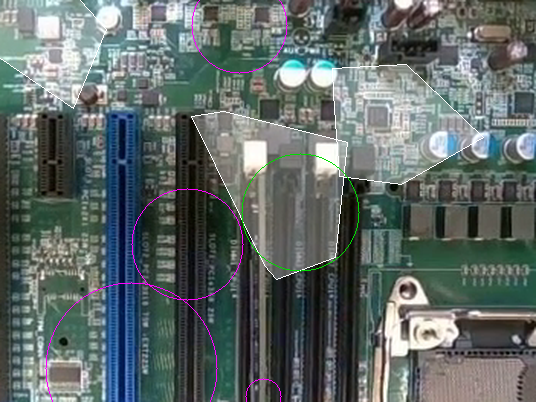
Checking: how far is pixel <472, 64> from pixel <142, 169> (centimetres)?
10.7
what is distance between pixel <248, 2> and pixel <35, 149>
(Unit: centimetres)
7.9
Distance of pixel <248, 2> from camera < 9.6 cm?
No
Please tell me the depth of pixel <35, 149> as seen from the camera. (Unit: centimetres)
18.1
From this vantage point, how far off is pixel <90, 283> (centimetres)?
18.1
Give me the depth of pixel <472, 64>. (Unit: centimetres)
19.6
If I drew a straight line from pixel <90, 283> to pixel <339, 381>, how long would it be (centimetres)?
8.3
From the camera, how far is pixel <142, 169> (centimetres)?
18.4
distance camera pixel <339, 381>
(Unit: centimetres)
18.5
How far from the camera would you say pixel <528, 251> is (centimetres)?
19.5
